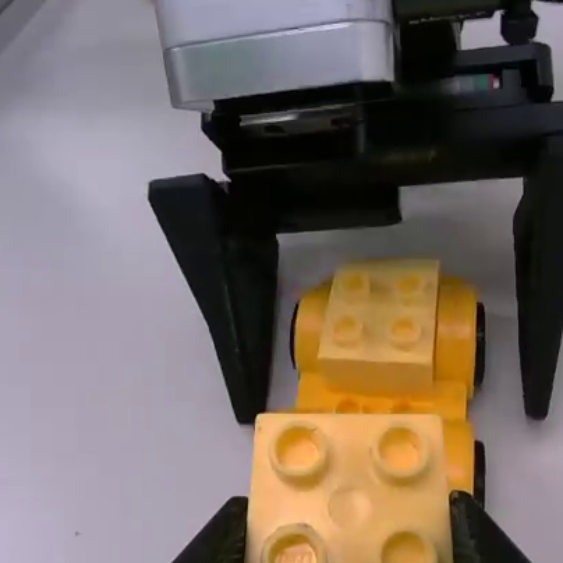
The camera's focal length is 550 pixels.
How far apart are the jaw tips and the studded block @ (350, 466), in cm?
1.3 centimeters
